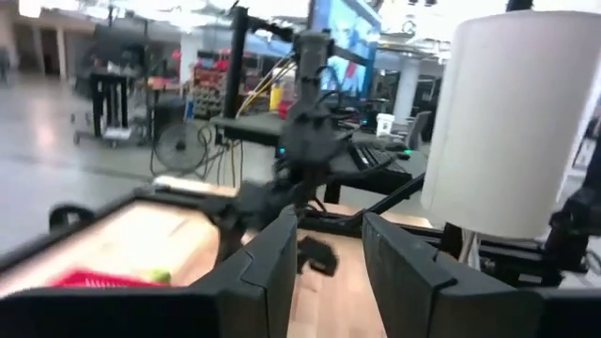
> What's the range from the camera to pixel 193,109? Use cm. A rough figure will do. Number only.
410
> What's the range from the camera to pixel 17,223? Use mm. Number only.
1966
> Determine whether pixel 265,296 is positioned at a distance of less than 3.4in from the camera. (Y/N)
Y
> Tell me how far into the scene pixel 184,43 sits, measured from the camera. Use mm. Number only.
4106
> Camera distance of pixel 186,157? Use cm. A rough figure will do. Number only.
339
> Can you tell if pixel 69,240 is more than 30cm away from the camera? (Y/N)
Y
